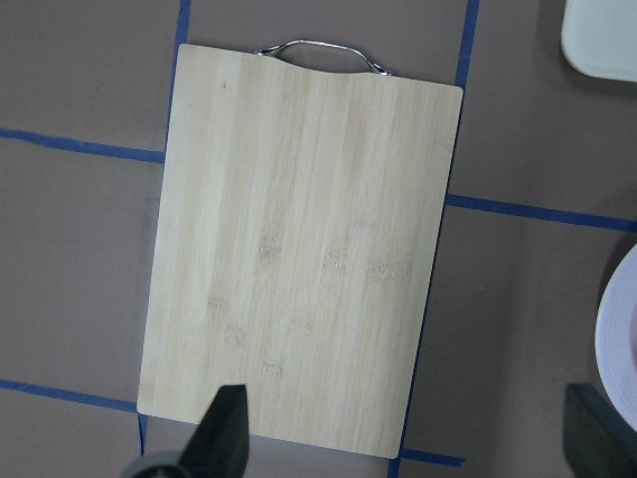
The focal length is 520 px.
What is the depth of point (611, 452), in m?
0.117
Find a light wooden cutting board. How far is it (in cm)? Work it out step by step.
Pixel: (303, 244)
Edge pixels: (275, 439), (323, 42)
Apparent size = √((323 − 275)² + (439 − 42)²) = 400 px
Real size ≈ 35.6 cm
Distance from the camera = focal length × real size ÷ apparent size = 520 × 35.6 ÷ 400 = 46.3 cm
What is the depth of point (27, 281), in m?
0.480
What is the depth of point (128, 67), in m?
0.453
